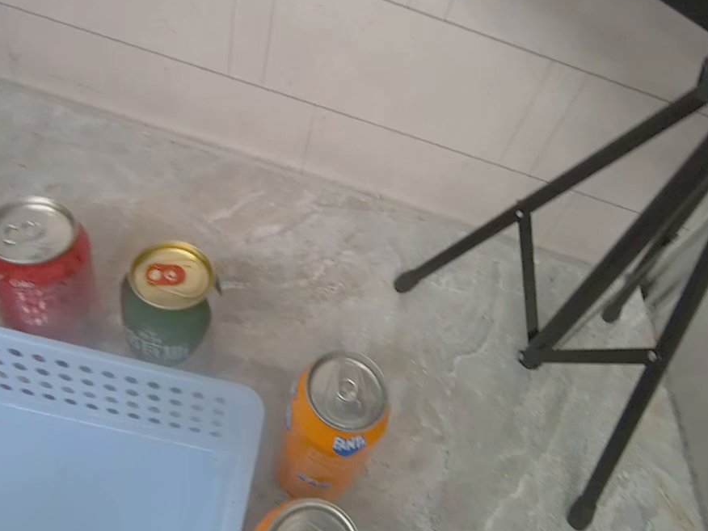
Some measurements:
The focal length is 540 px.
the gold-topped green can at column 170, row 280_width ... 6 cm
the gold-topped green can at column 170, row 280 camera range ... 36 cm
